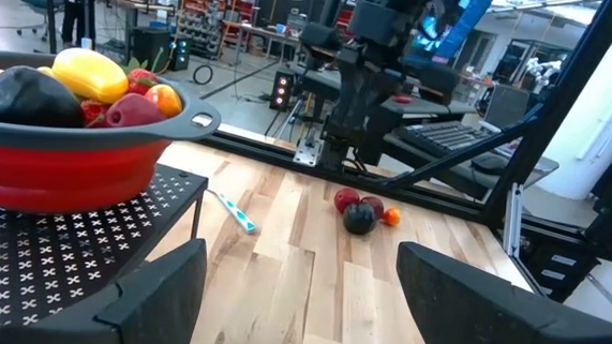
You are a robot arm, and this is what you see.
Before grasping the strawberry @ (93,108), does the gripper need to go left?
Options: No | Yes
Yes
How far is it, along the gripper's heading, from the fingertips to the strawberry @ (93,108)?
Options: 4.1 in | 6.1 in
6.1 in
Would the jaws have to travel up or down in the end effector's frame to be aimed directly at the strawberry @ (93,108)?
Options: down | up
up
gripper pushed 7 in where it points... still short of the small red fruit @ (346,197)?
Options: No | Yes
Yes
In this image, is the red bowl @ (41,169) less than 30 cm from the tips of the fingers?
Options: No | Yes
Yes
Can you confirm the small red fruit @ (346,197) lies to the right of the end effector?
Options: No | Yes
Yes
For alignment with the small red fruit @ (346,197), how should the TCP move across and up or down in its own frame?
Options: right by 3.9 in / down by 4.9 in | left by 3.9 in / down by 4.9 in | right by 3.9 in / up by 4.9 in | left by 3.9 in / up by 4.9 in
right by 3.9 in / down by 4.9 in
